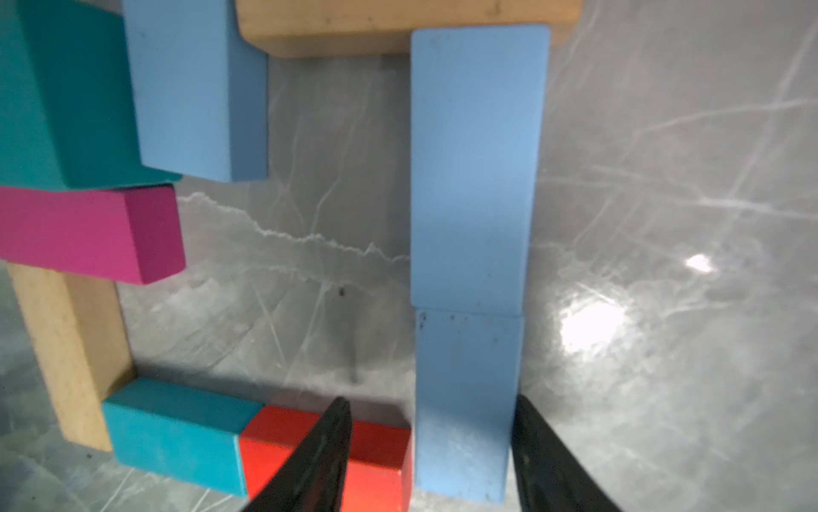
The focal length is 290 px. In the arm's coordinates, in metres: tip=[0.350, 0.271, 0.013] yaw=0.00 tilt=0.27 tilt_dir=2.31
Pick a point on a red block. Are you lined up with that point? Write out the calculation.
Red block: at (380, 457)
Going straight down, the gripper lands at: (429, 418)
Offset right in the image ≈ -0.016 m
Offset up in the image ≈ -0.012 m
Image right, in the arm's axes = (cos(yaw), sin(yaw)) = (cos(0.00), sin(0.00)) = (1.000, 0.000)
Image up, in the arm's axes = (-sin(yaw), cos(yaw)) = (0.000, 1.000)
Move = offset right * image right + offset up * image up = -0.016 * (1.000, 0.000) + (-0.012) * (0.000, 1.000) = (-0.016, -0.012) m
Target = tip + move = (0.350, 0.271) + (-0.016, -0.012) = (0.334, 0.259) m
Length of the move = sqrt((-0.016)^2 + (-0.012)^2) = 0.02000 m
Lined up (within 0.02 m)? 0.02000 >= 0.02, so no
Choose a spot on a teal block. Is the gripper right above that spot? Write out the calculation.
Teal block: at (177, 425)
Going straight down, the gripper lands at: (429, 418)
Offset right in the image ≈ -0.088 m
Offset up in the image ≈ -0.008 m
Image right, in the arm's axes = (cos(yaw), sin(yaw)) = (cos(0.00), sin(0.00)) = (1.000, 0.000)
Image up, in the arm's axes = (-sin(yaw), cos(yaw)) = (0.000, 1.000)
Move = offset right * image right + offset up * image up = -0.088 * (1.000, 0.000) + (-0.008) * (0.000, 1.000) = (-0.088, -0.008) m
Target = tip + move = (0.350, 0.271) + (-0.088, -0.008) = (0.262, 0.263) m
Length of the move = sqrt((-0.088)^2 + (-0.008)^2) = 0.088 m
Lined up (within 0.02 m)? 0.088 >= 0.02, so no
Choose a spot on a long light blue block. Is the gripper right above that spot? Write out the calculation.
Long light blue block: at (476, 178)
Going straight down, the gripper lands at: (429, 418)
Offset right in the image ≈ 0.010 m
Offset up in the image ≈ 0.072 m
Image right, in the arm's axes = (cos(yaw), sin(yaw)) = (cos(0.00), sin(0.00)) = (1.000, 0.000)
Image up, in the arm's axes = (-sin(yaw), cos(yaw)) = (0.000, 1.000)
Move = offset right * image right + offset up * image up = 0.010 * (1.000, 0.000) + 0.072 * (0.000, 1.000) = (0.010, 0.072) m
Target = tip + move = (0.350, 0.271) + (0.010, 0.072) = (0.360, 0.343) m
Length of the move = sqrt(0.010^2 + 0.072^2) = 0.073 m
Lined up (within 0.02 m)? 0.073 >= 0.02, so no
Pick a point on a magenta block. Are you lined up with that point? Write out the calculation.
Magenta block: at (88, 231)
Going straight down, the gripper lands at: (429, 418)
Offset right in the image ≈ -0.104 m
Offset up in the image ≈ 0.056 m
Image right, in the arm's axes = (cos(yaw), sin(yaw)) = (cos(0.00), sin(0.00)) = (1.000, 0.000)
Image up, in the arm's axes = (-sin(yaw), cos(yaw)) = (0.000, 1.000)
Move = offset right * image right + offset up * image up = -0.104 * (1.000, 0.000) + 0.056 * (0.000, 1.000) = (-0.104, 0.056) m
Target = tip + move = (0.350, 0.271) + (-0.104, 0.056) = (0.246, 0.327) m
Length of the move = sqrt((-0.104)^2 + 0.056^2) = 0.118 m
Lined up (within 0.02 m)? 0.118 >= 0.02, so no
